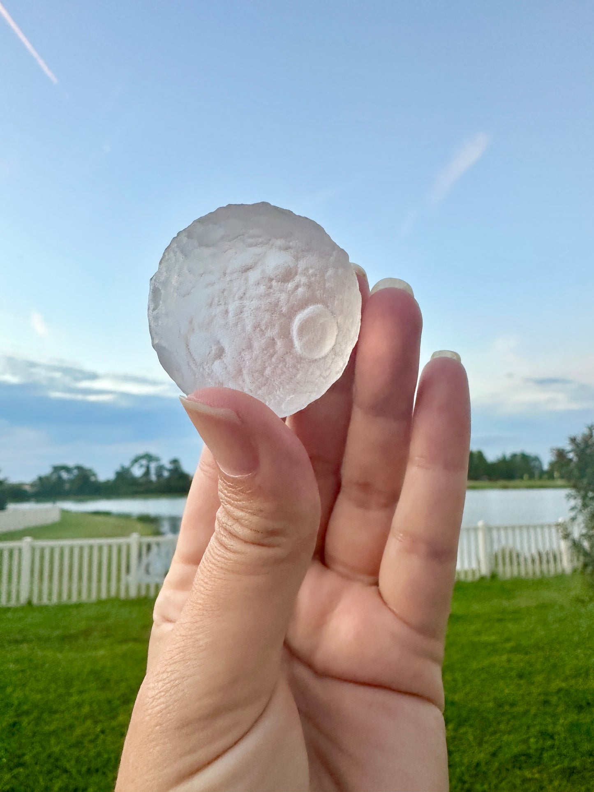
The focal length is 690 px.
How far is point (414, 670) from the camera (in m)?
0.18
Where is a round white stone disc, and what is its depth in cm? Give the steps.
Pixel: (256, 305)
Endpoints: (154, 274), (356, 339)
Size in pixels = sqrt((356 - 154)^2 + (339 - 274)^2) = 212 px
Actual size ≈ 5.0 cm
Depth = focal length * actual size / size in pixels = 690 * 5.0 / 212 = 16.3 cm
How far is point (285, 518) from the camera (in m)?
0.14
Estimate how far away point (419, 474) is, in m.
0.18
